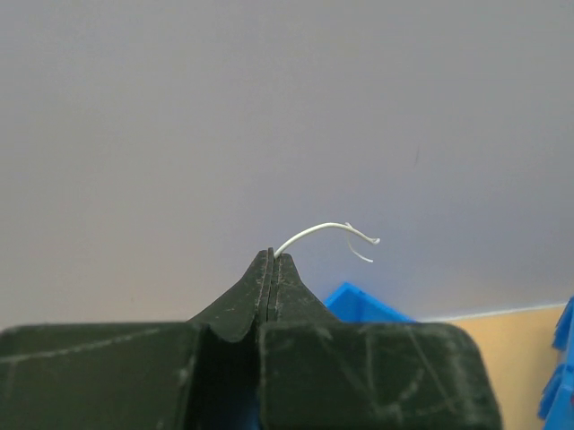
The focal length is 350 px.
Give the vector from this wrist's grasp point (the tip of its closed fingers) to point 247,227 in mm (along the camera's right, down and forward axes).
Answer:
(-52, -6, 344)

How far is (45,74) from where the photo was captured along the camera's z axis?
1.189 feet

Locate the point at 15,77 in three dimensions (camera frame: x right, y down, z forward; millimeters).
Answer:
(-285, -148, 361)

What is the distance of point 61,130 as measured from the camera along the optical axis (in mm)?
397

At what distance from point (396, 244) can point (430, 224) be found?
0.187 ft

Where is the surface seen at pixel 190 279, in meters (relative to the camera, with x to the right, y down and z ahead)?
(-0.153, 0.093, 0.543)

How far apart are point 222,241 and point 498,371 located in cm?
46.0

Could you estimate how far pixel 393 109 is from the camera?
41.3 cm

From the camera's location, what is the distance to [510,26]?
1.218ft

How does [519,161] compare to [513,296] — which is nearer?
[519,161]

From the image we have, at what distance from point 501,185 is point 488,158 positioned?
0.178 ft

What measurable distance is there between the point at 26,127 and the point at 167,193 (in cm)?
16.7

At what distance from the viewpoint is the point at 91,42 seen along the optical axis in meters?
0.349

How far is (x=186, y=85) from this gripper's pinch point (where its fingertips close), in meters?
0.302

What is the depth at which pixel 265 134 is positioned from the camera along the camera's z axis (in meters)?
0.420

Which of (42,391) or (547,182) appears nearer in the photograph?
(42,391)

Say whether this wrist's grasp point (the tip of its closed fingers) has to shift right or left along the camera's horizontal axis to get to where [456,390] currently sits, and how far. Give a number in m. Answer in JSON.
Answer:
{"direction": "right", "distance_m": 0.020}

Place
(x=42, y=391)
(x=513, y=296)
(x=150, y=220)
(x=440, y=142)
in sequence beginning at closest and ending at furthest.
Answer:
(x=42, y=391) → (x=440, y=142) → (x=150, y=220) → (x=513, y=296)

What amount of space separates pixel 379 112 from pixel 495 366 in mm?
429

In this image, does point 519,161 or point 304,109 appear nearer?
point 304,109

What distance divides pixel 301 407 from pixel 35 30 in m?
0.446

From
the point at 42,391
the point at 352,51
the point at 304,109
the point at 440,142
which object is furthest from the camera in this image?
the point at 440,142

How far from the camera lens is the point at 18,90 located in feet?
1.210

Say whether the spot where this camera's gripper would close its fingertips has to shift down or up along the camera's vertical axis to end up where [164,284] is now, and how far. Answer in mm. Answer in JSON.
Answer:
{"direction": "down", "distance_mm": 84}

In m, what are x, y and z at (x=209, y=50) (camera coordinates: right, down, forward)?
(-0.083, -0.176, 0.363)

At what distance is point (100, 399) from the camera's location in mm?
30

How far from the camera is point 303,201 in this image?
0.476m
